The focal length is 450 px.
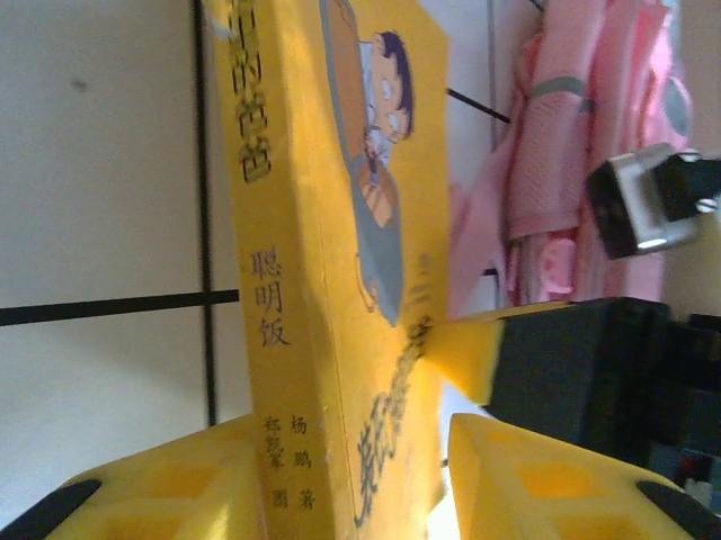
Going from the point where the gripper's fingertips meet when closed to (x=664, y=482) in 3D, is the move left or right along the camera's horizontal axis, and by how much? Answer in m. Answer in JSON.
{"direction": "right", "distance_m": 0.043}

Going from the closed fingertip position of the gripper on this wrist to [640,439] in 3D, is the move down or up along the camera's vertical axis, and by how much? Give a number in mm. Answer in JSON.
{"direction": "down", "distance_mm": 22}

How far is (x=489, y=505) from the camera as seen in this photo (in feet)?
0.23

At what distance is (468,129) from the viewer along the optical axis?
0.26 m

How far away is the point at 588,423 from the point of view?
0.15 meters

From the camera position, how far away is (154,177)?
0.406 ft

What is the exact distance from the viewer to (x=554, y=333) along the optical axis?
0.16m

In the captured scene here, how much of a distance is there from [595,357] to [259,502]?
127mm

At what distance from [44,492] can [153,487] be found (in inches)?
2.45

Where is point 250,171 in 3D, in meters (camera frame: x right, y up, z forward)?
(-0.017, 0.016, 0.071)

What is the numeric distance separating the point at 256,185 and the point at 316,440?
4.2cm

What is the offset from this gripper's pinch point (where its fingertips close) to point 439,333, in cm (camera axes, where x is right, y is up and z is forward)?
(3.1, 0.9, 8.6)

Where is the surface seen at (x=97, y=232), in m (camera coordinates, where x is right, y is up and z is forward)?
(-0.067, 0.010, 0.113)

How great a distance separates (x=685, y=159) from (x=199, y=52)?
17.3 cm

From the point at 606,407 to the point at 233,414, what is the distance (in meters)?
0.12

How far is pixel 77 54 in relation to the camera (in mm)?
109

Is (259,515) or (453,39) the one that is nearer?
(259,515)

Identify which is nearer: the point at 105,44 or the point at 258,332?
the point at 258,332

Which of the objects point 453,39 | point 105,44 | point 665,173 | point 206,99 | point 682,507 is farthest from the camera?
point 453,39

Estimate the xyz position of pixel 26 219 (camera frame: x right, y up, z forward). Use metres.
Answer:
(-0.077, 0.012, 0.102)

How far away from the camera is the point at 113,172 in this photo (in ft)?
0.38

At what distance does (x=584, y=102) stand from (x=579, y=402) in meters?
0.20

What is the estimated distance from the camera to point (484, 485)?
7.1cm

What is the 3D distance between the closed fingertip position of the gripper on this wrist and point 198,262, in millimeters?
73

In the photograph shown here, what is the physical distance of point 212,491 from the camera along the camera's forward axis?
0.202 ft

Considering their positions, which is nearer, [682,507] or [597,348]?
[682,507]

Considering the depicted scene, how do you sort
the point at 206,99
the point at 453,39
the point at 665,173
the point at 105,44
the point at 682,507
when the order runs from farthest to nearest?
1. the point at 453,39
2. the point at 665,173
3. the point at 206,99
4. the point at 105,44
5. the point at 682,507
